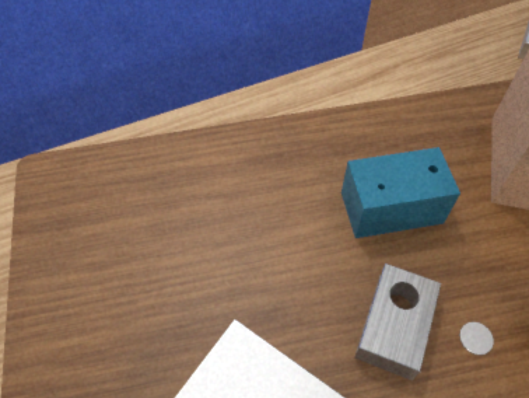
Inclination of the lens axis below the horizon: 58 degrees
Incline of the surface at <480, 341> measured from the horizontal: 0 degrees
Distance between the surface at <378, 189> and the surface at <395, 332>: 3.8 inches
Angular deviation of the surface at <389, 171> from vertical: 90 degrees
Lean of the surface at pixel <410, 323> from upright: 90 degrees
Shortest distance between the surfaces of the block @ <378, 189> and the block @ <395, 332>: 1.3 inches
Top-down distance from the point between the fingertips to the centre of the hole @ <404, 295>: 5.4 inches
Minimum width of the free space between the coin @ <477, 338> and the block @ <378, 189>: 3.1 inches
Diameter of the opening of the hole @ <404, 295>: 0.8 inches
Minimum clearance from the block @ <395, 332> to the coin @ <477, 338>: 0.9 inches
